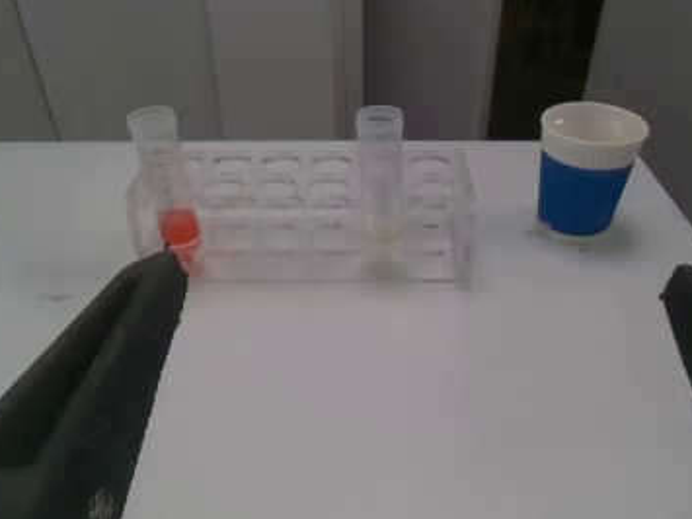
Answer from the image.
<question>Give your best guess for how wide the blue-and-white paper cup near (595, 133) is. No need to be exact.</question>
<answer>6 cm.</answer>
